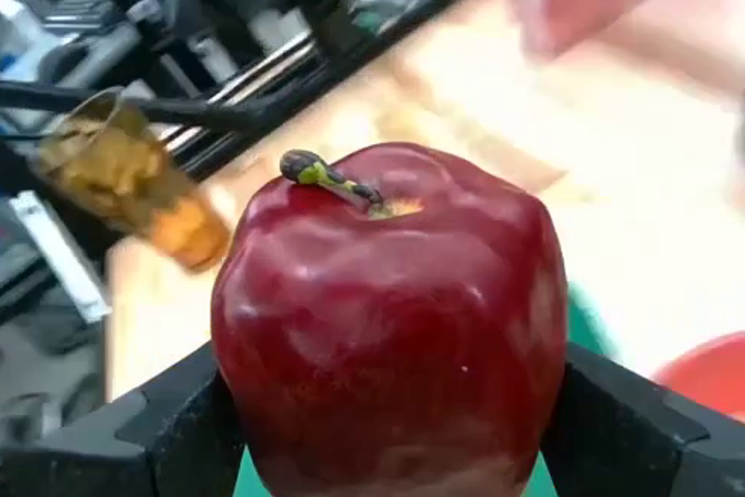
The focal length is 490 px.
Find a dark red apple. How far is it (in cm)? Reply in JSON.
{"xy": [389, 291], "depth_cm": 6.7}
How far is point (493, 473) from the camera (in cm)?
7.8
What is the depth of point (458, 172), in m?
0.084
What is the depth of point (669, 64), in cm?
35.8
